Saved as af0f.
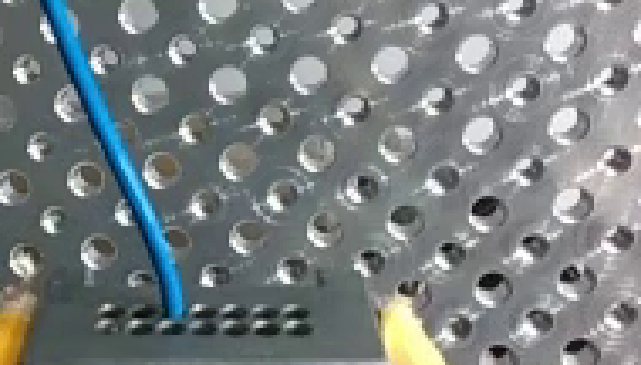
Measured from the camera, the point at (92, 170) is twenty-six centimetres away.
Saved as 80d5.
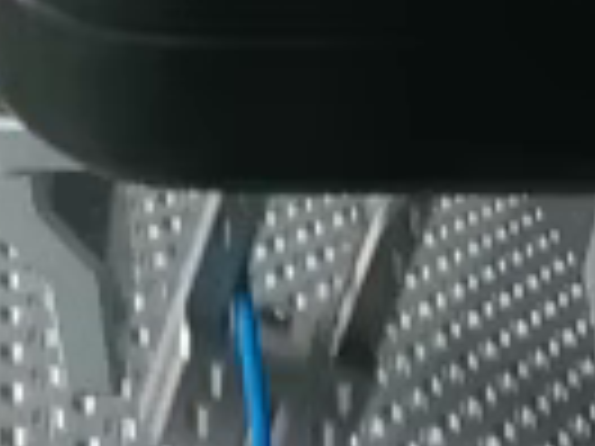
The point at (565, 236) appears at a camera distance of sixty centimetres.
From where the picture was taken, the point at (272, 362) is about nineteen centimetres away.
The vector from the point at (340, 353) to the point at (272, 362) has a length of one centimetre.
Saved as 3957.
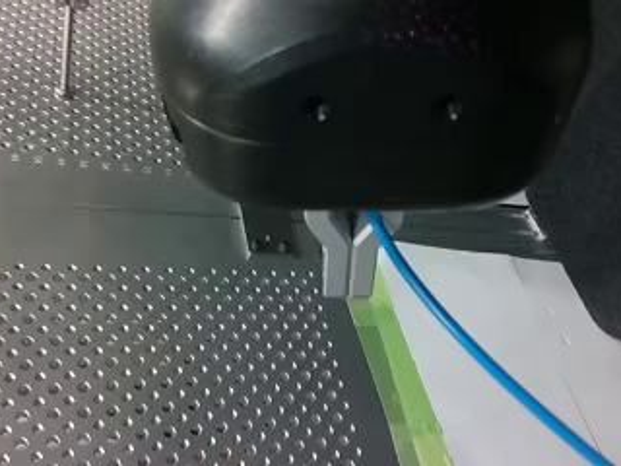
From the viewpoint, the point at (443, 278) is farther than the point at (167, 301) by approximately fourteen centimetres.
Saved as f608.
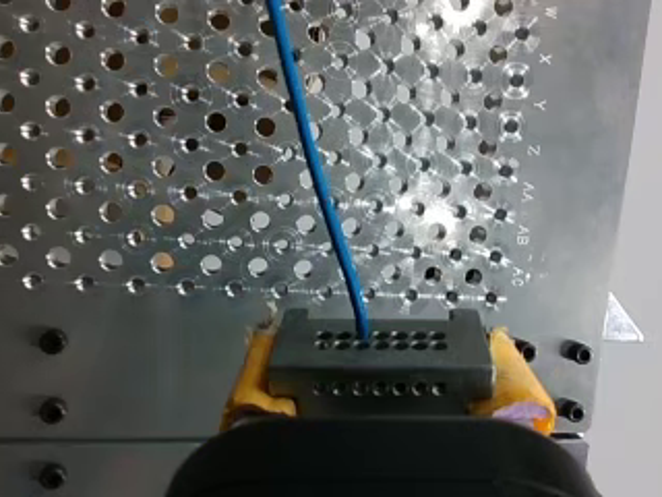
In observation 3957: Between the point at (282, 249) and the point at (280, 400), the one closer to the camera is the point at (280, 400).
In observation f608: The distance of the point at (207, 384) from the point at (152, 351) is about three centimetres.
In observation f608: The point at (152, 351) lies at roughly twenty-seven centimetres from the camera.
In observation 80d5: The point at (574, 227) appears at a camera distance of sixty-two centimetres.
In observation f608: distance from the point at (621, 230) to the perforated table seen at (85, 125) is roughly twenty-six centimetres
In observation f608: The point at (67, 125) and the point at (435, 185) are fifteen centimetres apart.
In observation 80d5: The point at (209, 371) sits nineteen centimetres from the camera.
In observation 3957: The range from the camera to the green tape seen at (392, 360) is fifty-five centimetres.
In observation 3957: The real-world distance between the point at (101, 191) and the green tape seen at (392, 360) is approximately thirty-two centimetres.
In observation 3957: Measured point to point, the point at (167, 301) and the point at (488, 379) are thirty-two centimetres apart.
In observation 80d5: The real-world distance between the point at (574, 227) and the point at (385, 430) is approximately twenty-three centimetres.
